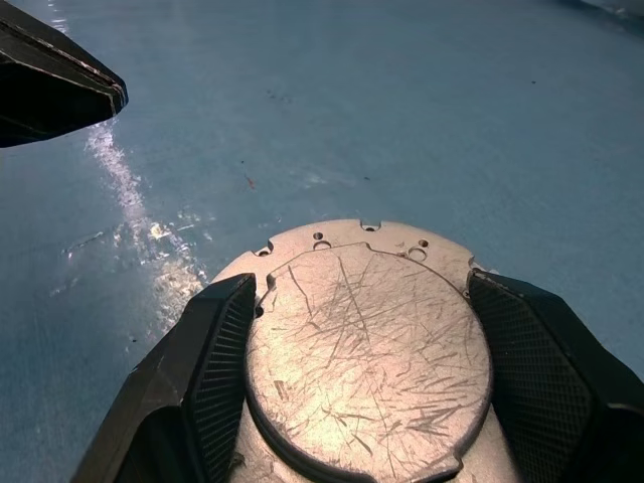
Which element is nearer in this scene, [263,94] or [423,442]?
[423,442]

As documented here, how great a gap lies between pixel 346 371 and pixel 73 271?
0.11 m

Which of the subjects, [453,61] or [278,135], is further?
[453,61]

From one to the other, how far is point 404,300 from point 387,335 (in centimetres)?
1.1

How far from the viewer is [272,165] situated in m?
0.19

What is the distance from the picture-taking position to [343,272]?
0.10 meters

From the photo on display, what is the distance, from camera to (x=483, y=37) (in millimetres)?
314

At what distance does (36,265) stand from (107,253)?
23mm

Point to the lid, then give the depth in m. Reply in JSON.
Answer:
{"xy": [367, 352], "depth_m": 0.086}

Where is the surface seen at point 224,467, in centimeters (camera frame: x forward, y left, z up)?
(7.4, 1.7, -4.3)

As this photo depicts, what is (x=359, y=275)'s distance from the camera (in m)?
0.10

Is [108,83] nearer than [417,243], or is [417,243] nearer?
[108,83]

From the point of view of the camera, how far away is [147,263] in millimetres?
142

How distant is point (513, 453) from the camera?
0.08 metres

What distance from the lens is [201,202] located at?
0.17 meters

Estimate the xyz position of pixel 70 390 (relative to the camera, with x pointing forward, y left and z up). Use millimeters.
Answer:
(110, 69, -42)

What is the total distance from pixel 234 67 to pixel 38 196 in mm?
141

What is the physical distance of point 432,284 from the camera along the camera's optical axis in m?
0.10
